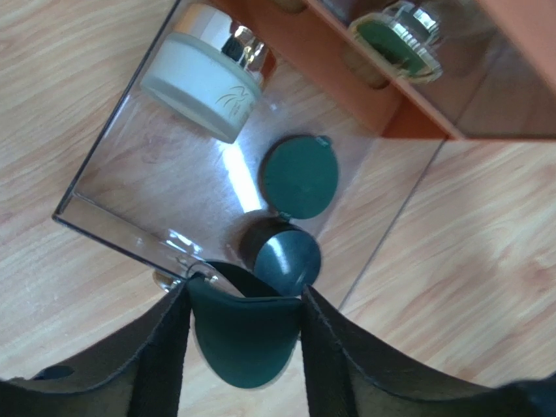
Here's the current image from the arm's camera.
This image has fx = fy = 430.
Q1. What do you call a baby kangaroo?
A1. A joey

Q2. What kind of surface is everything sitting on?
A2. Light wood-grain surface

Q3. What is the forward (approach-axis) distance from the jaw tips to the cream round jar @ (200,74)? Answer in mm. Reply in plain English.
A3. That'd be 101 millimetres.

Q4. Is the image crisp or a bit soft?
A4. The image is a bit soft and blurry.

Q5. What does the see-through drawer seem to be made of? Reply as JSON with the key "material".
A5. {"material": "clear plastic"}

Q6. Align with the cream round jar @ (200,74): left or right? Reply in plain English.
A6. Confirmed: left.

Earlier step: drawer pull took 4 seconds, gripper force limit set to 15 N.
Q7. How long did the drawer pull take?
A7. 4 seconds

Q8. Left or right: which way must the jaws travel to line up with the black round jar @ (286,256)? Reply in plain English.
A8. The answer is right.

